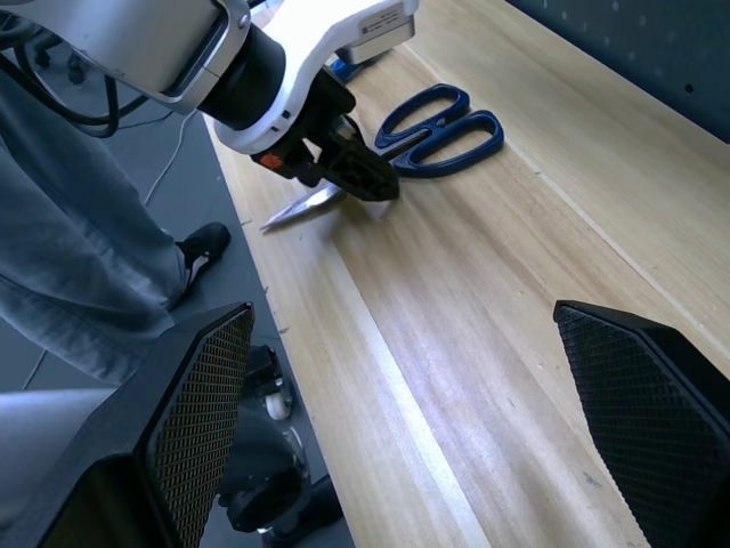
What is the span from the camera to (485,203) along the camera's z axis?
0.281 meters

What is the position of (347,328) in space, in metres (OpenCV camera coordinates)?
(-0.007, 0.032, 0.260)

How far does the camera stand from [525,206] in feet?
0.893

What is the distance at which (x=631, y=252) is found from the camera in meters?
0.241

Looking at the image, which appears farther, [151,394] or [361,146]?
[361,146]

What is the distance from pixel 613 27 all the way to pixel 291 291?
10.92 inches

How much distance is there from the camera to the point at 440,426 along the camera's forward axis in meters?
0.219

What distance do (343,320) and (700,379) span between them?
20.7 cm

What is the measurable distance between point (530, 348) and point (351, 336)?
9.6 cm

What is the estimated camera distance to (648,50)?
0.282 m

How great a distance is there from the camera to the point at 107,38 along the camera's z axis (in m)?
0.178

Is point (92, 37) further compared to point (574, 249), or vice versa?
point (574, 249)

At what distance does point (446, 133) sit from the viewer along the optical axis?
12.49 inches

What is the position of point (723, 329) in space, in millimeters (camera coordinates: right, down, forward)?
(174, 27, 212)

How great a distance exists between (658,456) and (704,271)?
0.679 feet

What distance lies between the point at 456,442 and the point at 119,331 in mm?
880

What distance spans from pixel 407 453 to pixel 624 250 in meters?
0.158

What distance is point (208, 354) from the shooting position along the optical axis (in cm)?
7.7

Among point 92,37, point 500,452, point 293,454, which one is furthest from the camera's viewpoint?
point 293,454

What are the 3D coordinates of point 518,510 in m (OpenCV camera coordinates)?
(0.070, 0.105, 0.196)

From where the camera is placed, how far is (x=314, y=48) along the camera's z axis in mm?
216

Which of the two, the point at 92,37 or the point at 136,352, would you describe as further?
the point at 136,352

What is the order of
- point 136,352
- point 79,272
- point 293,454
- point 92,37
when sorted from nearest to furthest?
point 92,37, point 293,454, point 79,272, point 136,352
